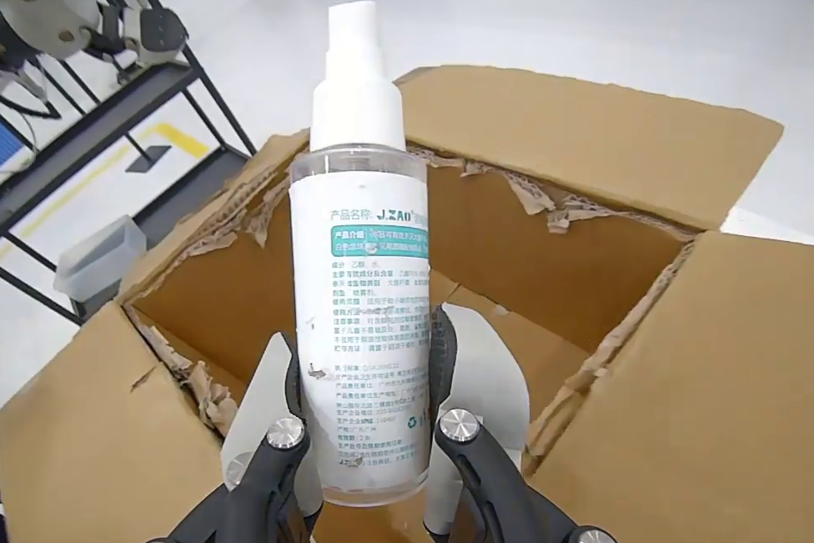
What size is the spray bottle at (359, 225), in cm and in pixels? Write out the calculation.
Physical size ≈ 14.0 cm
Edges: (353, 2), (368, 507)
Size in pixels = √((368 − 353)² + (507 − 2)²) = 505 px
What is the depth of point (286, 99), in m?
2.31
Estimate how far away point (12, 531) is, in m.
0.20
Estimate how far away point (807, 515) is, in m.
0.11
